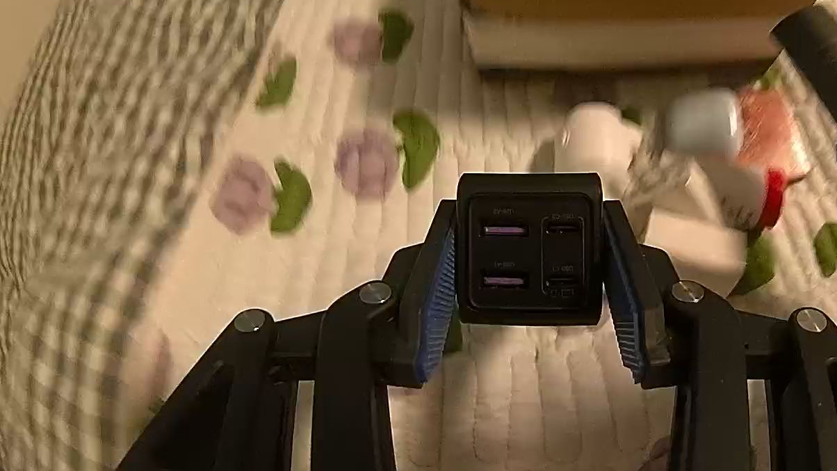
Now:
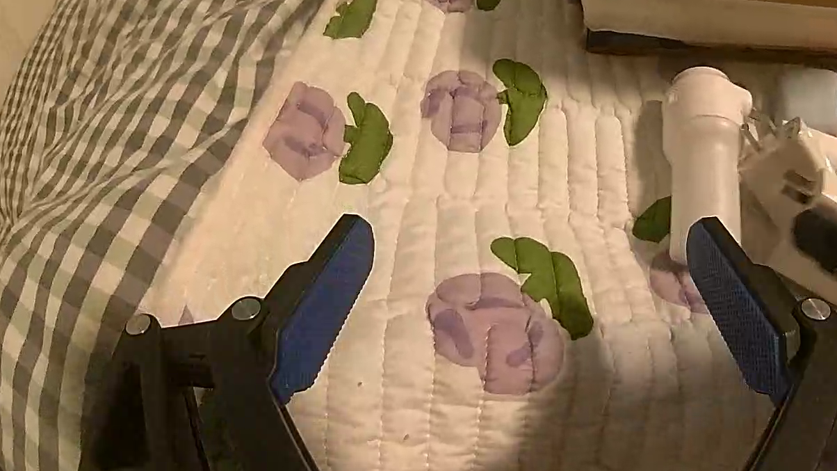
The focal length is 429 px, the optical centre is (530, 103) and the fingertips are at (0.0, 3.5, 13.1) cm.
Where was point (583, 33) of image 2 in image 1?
[475, 71]
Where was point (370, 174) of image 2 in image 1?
[294, 226]
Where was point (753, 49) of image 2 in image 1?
[649, 68]
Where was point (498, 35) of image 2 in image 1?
[399, 85]
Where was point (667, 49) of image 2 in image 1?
[558, 79]
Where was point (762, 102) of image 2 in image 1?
[657, 125]
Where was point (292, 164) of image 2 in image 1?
[233, 223]
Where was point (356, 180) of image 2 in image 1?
[283, 232]
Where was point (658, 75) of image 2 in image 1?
[550, 105]
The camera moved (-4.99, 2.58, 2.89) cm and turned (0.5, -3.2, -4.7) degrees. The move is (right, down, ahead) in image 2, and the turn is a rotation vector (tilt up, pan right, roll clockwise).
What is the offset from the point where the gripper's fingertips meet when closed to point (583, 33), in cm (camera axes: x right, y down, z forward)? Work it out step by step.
In image 1: (475, 71)
Lens distortion: small
Without the rotation = (475, 71) rotated by (-0.5, 3.2, 4.7) degrees = (502, 72)
Disparity in x = 502 - 583 = -81 px
Pixels from centre = 502 - 530 = -28 px
Depth = (focal length * move right - pixels from centre * move ahead) / disparity = (429 * (-4.99) - (-28) * 2.89) / (-81) = (-2140.71 - (-80.92)) / (-81) = -2059.79 / (-81) = 25.4 cm
Right of the camera = (x - centre x) * depth / focal length = (583 - 530) * 25.4 / 429 = 3.1 cm
Down from the camera = (y - centre y) * depth / focal length = (33 - 103) * 25.4 / 429 = -4.1 cm
From the fingertips = (right, down, depth) - fingertips = (3.1, -4.1, 25.4) - (0.0, 3.5, 13.1) = (3.1, -7.6, 12.3) cm
Between the fingers? no
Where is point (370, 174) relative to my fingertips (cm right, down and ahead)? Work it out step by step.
In image 1: (294, 226)
Lens distortion: too large to triangulate
Depth: about 17.3 cm
Right of the camera: about -6.8 cm
Down from the camera: about 3.0 cm
From the fingertips = (right, down, depth) - fingertips = (-6.8, 3.0, 17.3) - (0.0, 3.5, 13.1) = (-6.8, -0.5, 4.2) cm
Between the fingers? no
